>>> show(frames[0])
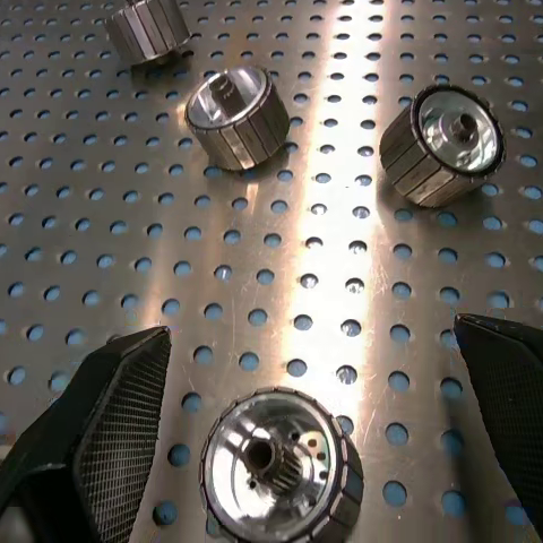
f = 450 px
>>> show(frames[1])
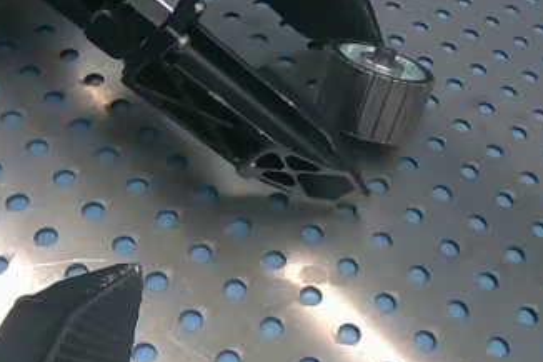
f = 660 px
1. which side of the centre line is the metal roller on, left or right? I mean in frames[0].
right
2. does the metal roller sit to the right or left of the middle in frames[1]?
right
